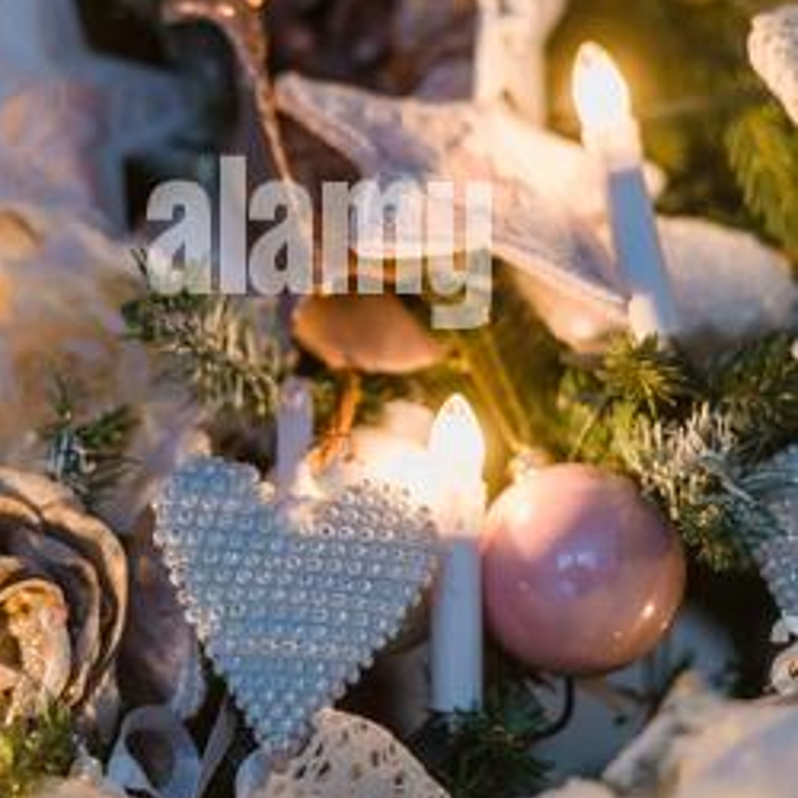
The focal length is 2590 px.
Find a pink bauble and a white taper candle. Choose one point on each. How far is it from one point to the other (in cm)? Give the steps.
Pink bauble: at (579, 572), depth ≈ 77.4 cm
White taper candle: at (458, 560), depth ≈ 78.7 cm
Gap across the image ≈ 3.6 cm
Depth gap = 78.7 − 77.4 = 1.3 cm
Total distance = √(gap across the image² + depth gap²) = √(3.6² + 1.3²) = 3.8 cm
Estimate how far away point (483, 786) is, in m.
0.783
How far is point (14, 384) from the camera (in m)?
0.865
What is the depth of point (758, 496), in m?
0.775
